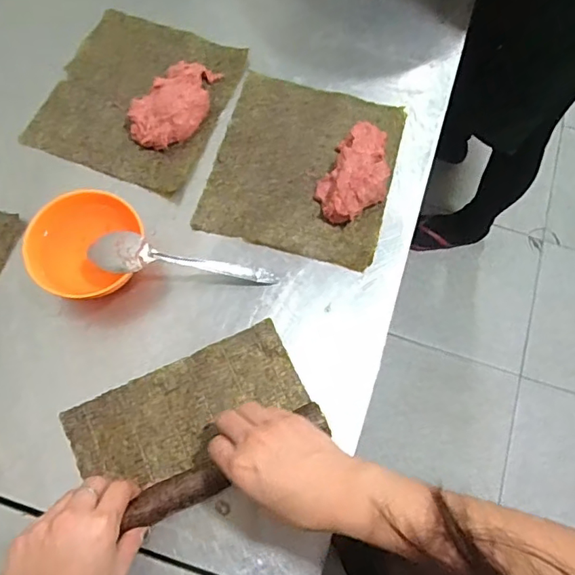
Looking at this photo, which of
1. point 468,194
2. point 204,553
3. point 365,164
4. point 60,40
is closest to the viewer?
point 204,553

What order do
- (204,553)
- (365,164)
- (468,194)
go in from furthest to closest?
(468,194) > (365,164) > (204,553)

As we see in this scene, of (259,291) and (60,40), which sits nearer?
(259,291)

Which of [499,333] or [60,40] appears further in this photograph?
[499,333]

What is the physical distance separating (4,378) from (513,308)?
123.0 centimetres

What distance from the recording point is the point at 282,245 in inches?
20.87

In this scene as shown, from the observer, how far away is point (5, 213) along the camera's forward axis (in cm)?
52.7

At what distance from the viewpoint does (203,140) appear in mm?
570

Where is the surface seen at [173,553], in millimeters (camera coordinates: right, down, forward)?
(-92, 216, 426)

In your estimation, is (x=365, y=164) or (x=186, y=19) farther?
(x=186, y=19)

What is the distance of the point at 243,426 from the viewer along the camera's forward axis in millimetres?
401

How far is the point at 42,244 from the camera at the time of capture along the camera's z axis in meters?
0.473

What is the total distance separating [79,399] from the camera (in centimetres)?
46.6

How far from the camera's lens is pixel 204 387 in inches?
18.73

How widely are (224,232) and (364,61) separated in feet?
0.921

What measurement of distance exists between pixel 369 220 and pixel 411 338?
2.709 feet

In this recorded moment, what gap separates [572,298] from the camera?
1382mm

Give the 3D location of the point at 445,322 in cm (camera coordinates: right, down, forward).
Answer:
(40.1, 8.9, 133.7)

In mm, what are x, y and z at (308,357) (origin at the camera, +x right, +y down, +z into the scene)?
(19, 66, 491)

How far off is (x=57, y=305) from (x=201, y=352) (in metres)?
0.144

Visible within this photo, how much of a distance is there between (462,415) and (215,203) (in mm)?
948

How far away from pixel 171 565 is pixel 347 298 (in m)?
0.278

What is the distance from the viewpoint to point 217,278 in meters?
0.509
